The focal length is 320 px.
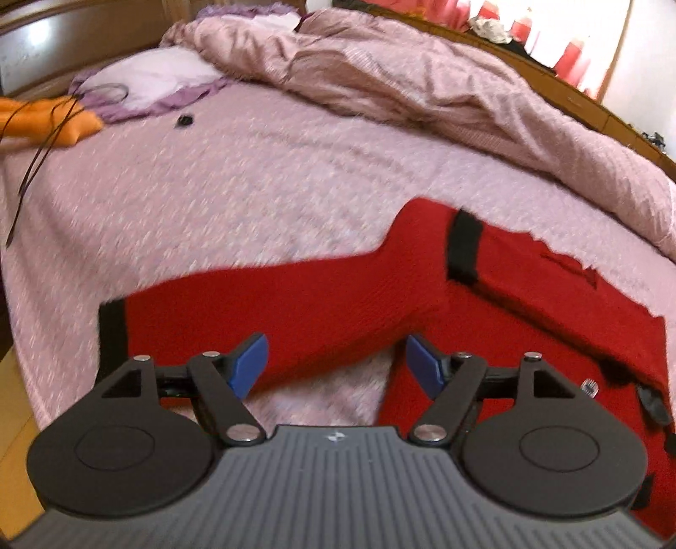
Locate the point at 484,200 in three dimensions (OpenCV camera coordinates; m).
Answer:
(0.237, -0.105, 0.467)

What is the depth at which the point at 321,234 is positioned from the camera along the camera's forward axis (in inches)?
12.80

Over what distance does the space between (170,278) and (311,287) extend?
0.414 ft

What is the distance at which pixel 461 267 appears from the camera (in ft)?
0.979

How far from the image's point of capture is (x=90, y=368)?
0.193 m

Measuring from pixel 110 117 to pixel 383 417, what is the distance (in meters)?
0.664

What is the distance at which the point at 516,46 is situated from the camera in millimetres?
1687

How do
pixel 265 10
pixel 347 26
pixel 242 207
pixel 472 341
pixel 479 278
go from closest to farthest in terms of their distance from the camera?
pixel 472 341 < pixel 479 278 < pixel 242 207 < pixel 347 26 < pixel 265 10

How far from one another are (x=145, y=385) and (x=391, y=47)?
811 mm

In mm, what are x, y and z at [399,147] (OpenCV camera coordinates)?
(111, -215, 543)

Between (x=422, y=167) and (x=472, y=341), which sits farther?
(x=422, y=167)

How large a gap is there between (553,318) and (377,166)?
0.329 meters

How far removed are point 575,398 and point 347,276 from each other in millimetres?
199

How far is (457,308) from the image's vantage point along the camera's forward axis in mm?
277

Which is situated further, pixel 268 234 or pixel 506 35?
pixel 506 35

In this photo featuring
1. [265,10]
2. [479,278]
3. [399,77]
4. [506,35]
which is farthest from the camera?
[506,35]

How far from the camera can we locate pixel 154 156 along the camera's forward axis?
379mm

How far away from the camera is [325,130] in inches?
20.99

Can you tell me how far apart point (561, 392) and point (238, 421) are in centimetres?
8.8

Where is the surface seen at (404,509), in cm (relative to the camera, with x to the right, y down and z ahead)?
(1.1, 4.0, 3.9)

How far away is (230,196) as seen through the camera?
1.132 feet

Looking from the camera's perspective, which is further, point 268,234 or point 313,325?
point 268,234

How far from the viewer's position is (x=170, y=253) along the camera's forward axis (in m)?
0.267
